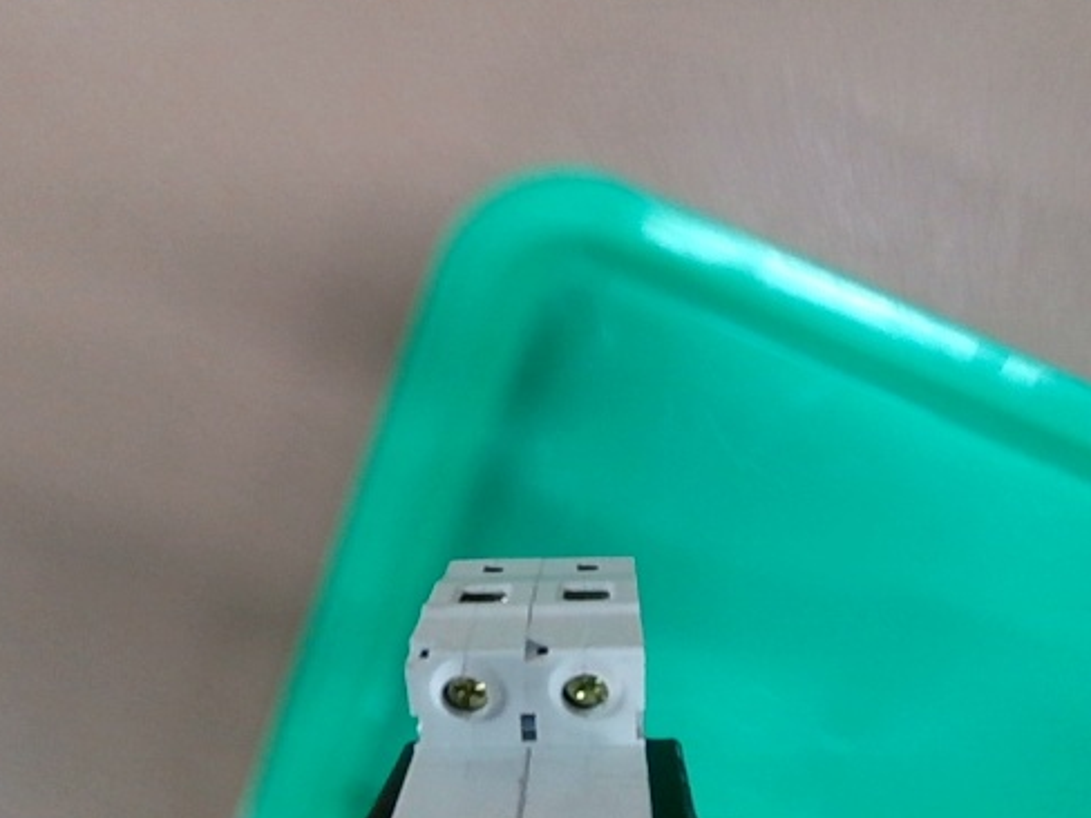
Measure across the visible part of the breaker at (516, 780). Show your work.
True size ≈ 3.5 cm
Edges: (405, 780), (647, 780)
Size in the image = 647 - 405 = 242 px
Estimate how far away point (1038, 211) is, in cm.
23.3
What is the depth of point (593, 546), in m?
0.27
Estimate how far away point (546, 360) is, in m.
0.26
